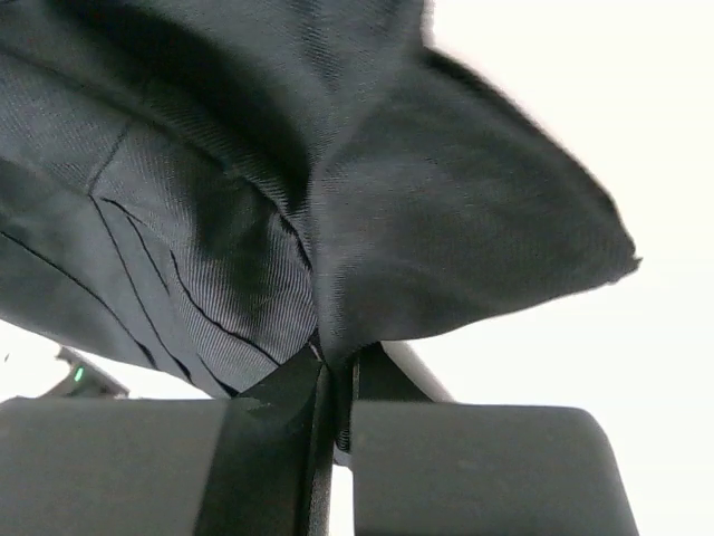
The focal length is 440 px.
Prompt: Depth of the point at column 643, row 430 from the viewer?
(A) 19.3 cm
(B) 10.6 cm
Response: (B) 10.6 cm

Prompt: Along the optical axis, what's the offset from the point at column 665, row 295 to the point at column 621, row 452?
(A) 3.2 cm
(B) 5.6 cm
Response: (A) 3.2 cm

Prompt: depth of the dark cloth near column 424, row 225
(A) 9.9 cm
(B) 18.2 cm
Response: (A) 9.9 cm

Prompt: Give the depth of the point at column 585, row 226 relative to the camera.
(A) 8.3 cm
(B) 17.7 cm
(C) 37.8 cm
Response: (A) 8.3 cm

Prompt: How far apart, point to point, are the point at column 194, row 283 and the dark cloth near column 424, row 225?
(A) 4.5 cm
(B) 20.5 cm
(C) 7.4 cm
(D) 12.3 cm
Response: (C) 7.4 cm

Prompt: Depth of the point at column 194, row 283 from the viewer?
(A) 13.2 cm
(B) 7.6 cm
Response: (A) 13.2 cm

Prompt: How far is the point at column 317, row 96 from the point at column 200, row 204?
(A) 4.7 cm
(B) 18.3 cm
(C) 9.3 cm
(D) 35.8 cm
Response: (A) 4.7 cm

Prompt: How far does the point at column 317, row 96 lie from the point of view of this shot?
(A) 9.6 cm
(B) 4.8 cm
Response: (A) 9.6 cm

